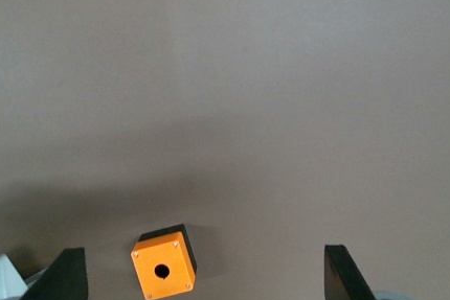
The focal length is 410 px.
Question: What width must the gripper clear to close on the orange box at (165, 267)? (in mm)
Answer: 83 millimeters.

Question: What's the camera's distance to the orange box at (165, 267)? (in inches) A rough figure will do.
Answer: 23 inches.

